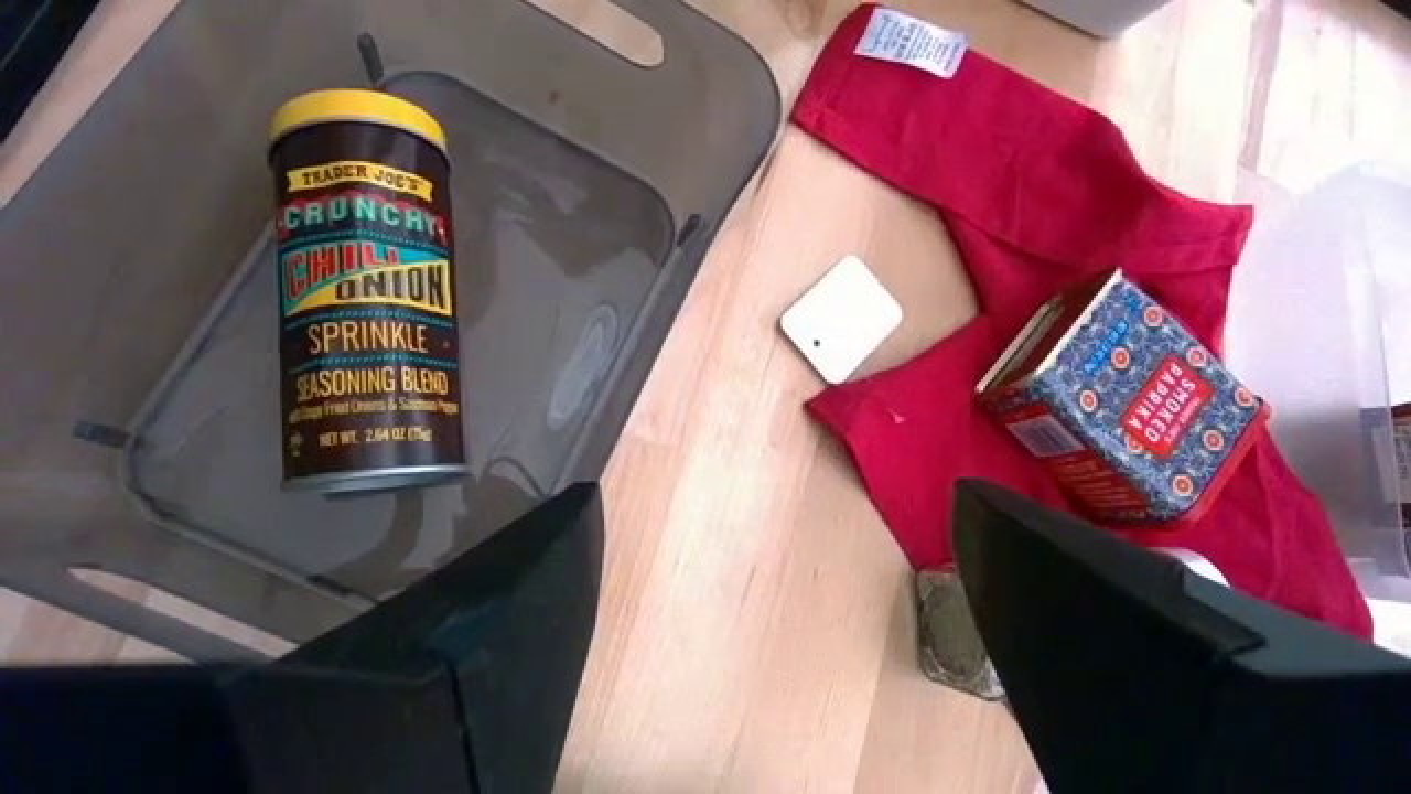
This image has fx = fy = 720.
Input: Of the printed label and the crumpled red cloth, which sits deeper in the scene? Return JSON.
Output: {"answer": "crumpled red cloth"}
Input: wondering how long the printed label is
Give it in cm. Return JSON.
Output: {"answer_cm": 8.5}
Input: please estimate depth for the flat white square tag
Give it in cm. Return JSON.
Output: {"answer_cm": 29.0}
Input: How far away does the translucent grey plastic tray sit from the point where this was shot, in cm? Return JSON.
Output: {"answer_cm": 28.7}
